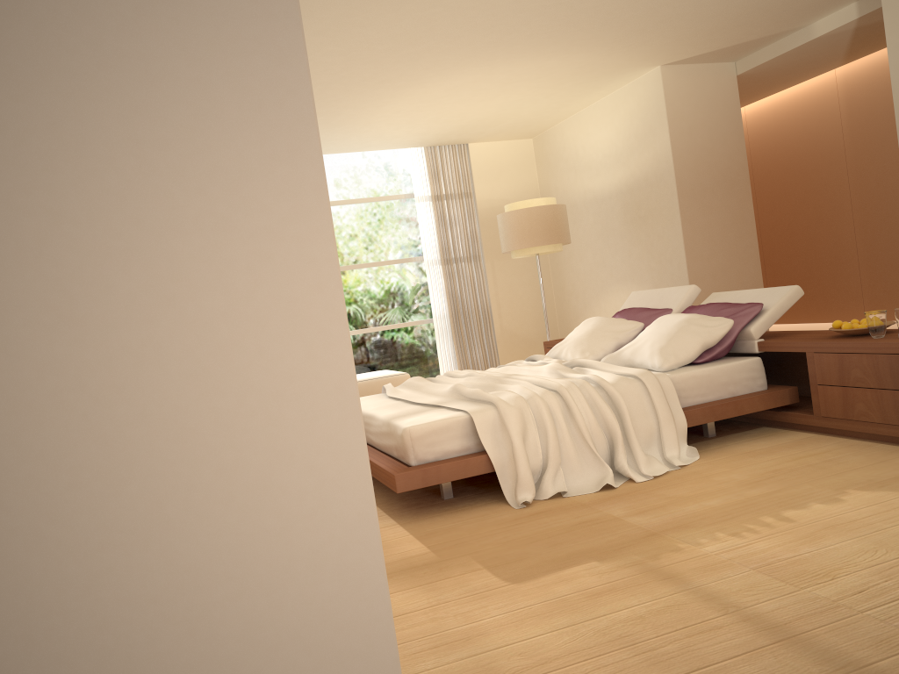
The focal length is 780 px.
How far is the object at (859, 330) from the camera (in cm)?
439.6
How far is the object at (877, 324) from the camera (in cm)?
414.5
